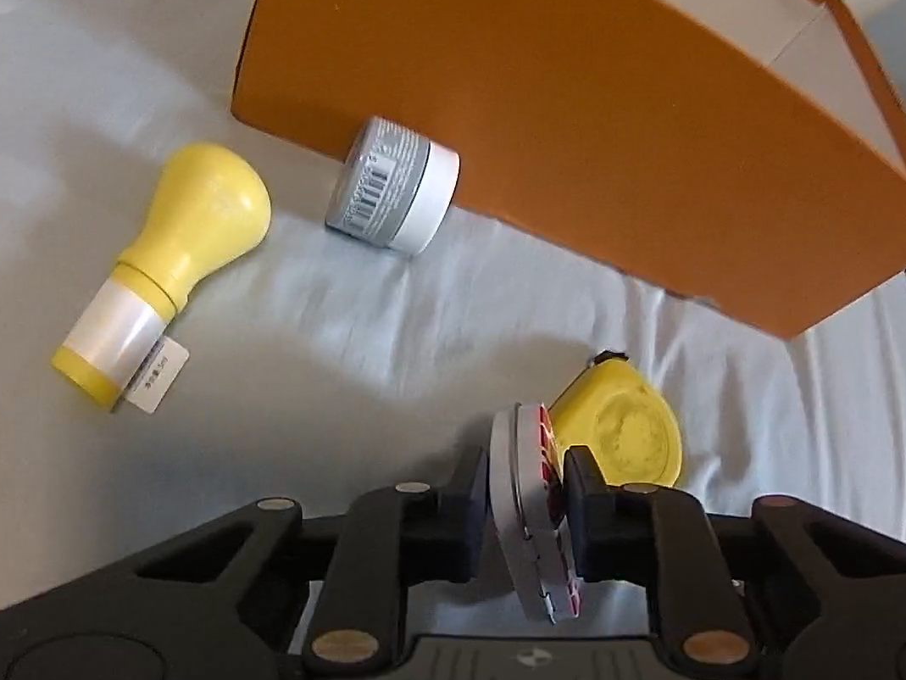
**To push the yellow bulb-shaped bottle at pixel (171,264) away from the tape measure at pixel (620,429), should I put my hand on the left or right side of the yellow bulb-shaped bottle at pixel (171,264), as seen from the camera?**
right

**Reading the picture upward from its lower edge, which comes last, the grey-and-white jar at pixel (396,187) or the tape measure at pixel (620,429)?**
the grey-and-white jar

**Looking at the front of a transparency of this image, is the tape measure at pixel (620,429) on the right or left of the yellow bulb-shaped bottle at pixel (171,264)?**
right

